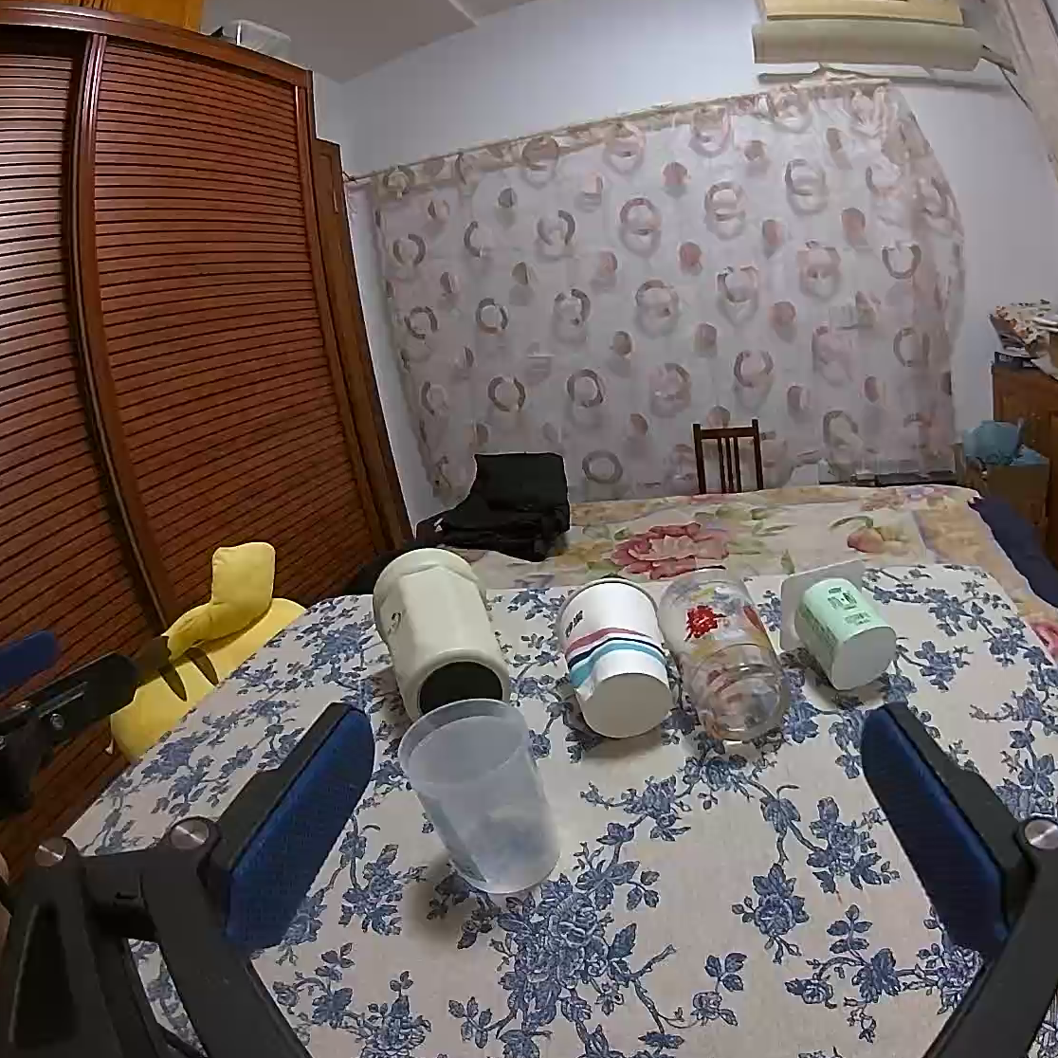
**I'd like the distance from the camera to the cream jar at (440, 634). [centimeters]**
34.4 centimeters.

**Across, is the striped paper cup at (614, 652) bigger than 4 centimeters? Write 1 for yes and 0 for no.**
1

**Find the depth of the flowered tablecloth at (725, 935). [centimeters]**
20.1 centimeters, roughly.

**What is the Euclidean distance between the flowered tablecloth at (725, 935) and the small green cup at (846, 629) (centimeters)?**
Just about 18.7 centimeters.

